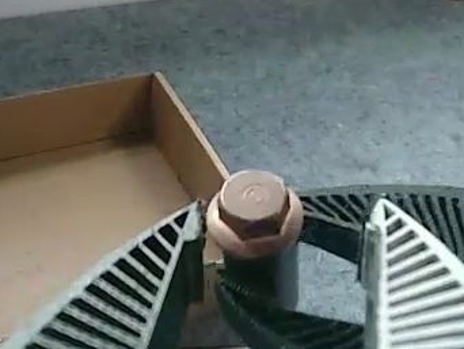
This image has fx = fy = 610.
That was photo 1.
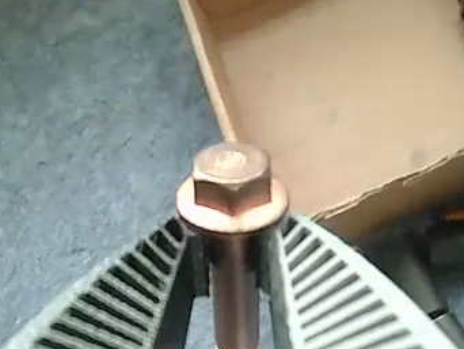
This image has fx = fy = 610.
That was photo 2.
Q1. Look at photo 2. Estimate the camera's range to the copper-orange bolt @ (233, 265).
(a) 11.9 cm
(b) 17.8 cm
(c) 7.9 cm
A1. (a) 11.9 cm

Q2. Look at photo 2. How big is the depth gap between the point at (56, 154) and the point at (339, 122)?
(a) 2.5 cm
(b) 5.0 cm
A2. (b) 5.0 cm

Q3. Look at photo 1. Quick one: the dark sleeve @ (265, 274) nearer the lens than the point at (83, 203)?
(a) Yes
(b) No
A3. (a) Yes

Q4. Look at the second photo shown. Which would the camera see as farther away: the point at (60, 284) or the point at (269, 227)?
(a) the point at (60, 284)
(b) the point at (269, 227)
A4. (a) the point at (60, 284)

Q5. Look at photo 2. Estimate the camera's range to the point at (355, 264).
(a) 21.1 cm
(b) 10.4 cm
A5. (b) 10.4 cm

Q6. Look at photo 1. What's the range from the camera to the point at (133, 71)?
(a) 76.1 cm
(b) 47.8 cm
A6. (b) 47.8 cm

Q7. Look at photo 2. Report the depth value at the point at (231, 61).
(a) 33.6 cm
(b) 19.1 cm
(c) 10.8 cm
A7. (a) 33.6 cm

